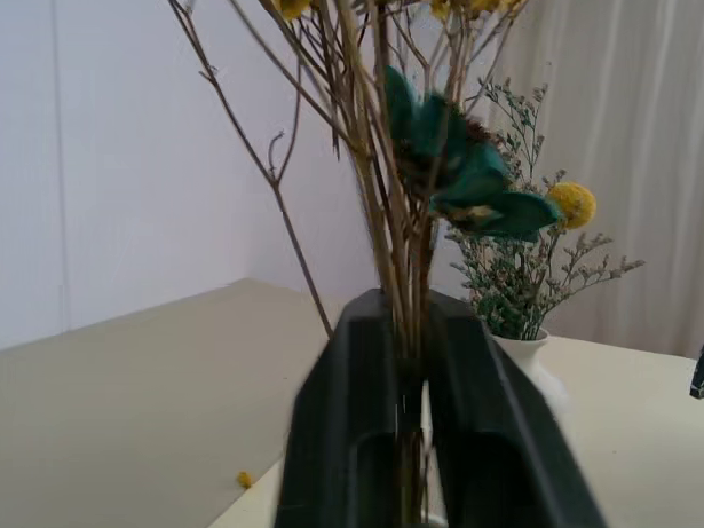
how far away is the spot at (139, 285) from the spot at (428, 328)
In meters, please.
0.712 m

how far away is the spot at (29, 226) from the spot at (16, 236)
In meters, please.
0.019 m

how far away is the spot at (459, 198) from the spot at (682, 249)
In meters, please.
1.423 m

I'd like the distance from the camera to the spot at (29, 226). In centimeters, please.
54.4 cm

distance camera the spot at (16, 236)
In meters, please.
0.533 m

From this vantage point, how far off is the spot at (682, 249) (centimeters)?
120.8 cm

